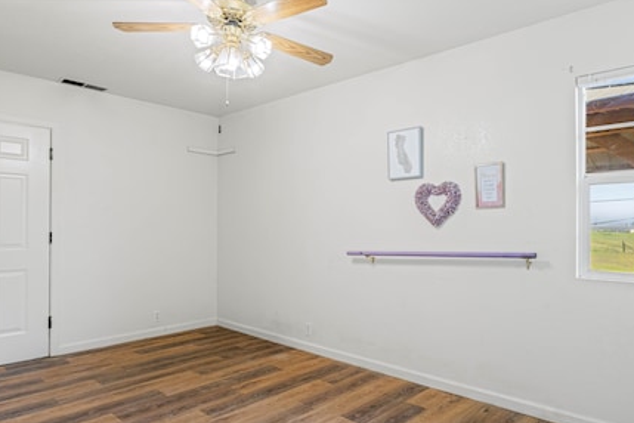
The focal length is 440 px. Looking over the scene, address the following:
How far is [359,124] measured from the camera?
4051 mm

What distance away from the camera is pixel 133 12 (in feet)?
9.90

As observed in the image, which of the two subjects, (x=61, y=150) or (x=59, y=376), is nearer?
(x=59, y=376)

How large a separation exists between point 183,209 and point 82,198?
1072 millimetres

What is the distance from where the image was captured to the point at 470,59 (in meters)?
3.24

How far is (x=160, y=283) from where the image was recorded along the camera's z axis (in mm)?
5241

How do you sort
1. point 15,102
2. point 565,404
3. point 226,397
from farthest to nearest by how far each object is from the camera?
point 15,102 → point 226,397 → point 565,404

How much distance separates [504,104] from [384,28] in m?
1.00

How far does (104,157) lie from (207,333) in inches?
87.8

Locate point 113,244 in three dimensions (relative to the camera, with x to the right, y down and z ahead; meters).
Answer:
(-2.14, 0.36, 4.92)

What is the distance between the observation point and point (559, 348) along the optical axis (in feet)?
8.89

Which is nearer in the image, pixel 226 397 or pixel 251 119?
pixel 226 397

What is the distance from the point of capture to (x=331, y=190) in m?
4.30

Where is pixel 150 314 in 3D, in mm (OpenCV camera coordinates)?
(-1847, 1162, 5137)

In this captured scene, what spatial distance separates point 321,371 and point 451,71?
273 cm

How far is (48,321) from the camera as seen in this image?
4490mm

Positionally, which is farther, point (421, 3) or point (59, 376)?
point (59, 376)

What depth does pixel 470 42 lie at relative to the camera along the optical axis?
127 inches

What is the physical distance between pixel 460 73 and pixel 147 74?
2790 millimetres

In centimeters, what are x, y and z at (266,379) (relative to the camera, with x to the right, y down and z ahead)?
(-40, 140, 369)

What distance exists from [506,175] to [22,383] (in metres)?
4.09

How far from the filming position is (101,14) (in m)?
3.06

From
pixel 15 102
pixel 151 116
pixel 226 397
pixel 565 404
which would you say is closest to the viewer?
pixel 565 404
